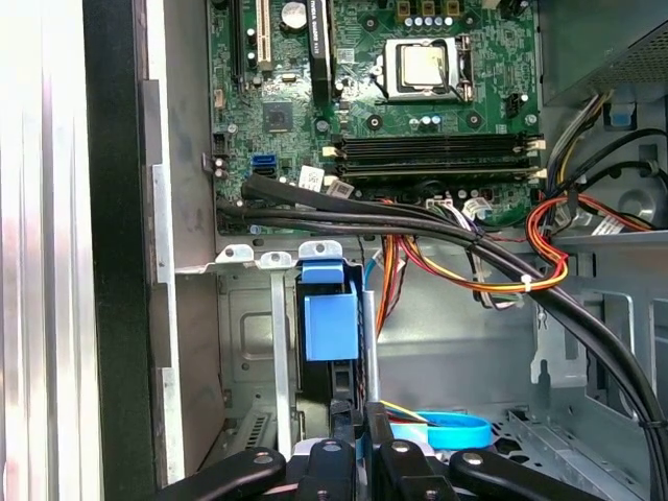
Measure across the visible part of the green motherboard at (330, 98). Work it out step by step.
Actual size ~ 24.6 cm
Opposite edges: (211, 101), (536, 95)
Apparent size = sqrt((536 - 211)**2 + (101 - 95)**2) = 325 px
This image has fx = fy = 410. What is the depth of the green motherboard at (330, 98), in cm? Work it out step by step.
Distance from the camera = focal length * actual size / apparent size = 410 * 24.6 / 325 = 31.0 cm
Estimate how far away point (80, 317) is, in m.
0.319
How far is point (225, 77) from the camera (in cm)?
30.6
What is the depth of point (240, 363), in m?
0.317
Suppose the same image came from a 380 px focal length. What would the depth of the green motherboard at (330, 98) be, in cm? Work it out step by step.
Distance from the camera = focal length * actual size / apparent size = 380 * 24.6 / 325 = 28.8 cm
